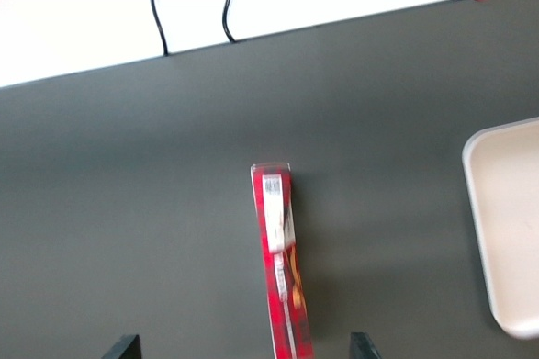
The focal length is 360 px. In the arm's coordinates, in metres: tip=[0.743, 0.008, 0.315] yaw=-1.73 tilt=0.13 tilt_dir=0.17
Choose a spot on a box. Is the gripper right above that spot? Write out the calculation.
Box: at (283, 263)
Going straight down, the gripper lands at: (264, 263)
Offset right in the picture: about 0.019 m
Offset up in the picture: about 0.000 m
Picture right, in the arm's axes = (cos(yaw), sin(yaw)) = (cos(-1.73), sin(-1.73)) = (-0.159, -0.987)
Picture up, in the arm's axes = (-sin(yaw), cos(yaw)) = (0.987, -0.159)
Move = offset right * picture right + offset up * picture up = 0.019 * (-0.159, -0.987) + 0.000 * (0.987, -0.159) = (-0.003, -0.019) m
New position = tip + move = (0.743, 0.008) + (-0.003, -0.019) = (0.740, -0.011) m
Distance to move = sqrt((-0.003)^2 + (-0.019)^2) = 0.019 m
Lined up (within 0.02 m)? 0.019 < 0.02, so yes
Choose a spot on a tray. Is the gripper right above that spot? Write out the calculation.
Tray: at (514, 226)
Going straight down, the gripper lands at: (264, 263)
Offset right in the picture: about 0.318 m
Offset up in the picture: about 0.031 m
Picture right, in the arm's axes = (cos(yaw), sin(yaw)) = (cos(-1.73), sin(-1.73)) = (-0.159, -0.987)
Picture up, in the arm's axes = (-sin(yaw), cos(yaw)) = (0.987, -0.159)
Move = offset right * picture right + offset up * picture up = 0.318 * (-0.159, -0.987) + 0.031 * (0.987, -0.159) = (-0.020, -0.319) m
New position = tip + move = (0.743, 0.008) + (-0.020, -0.319) = (0.723, -0.311) m
Distance to move = sqrt((-0.020)^2 + (-0.319)^2) = 0.320 m
Lined up (within 0.02 m)? 0.320 >= 0.02, so no
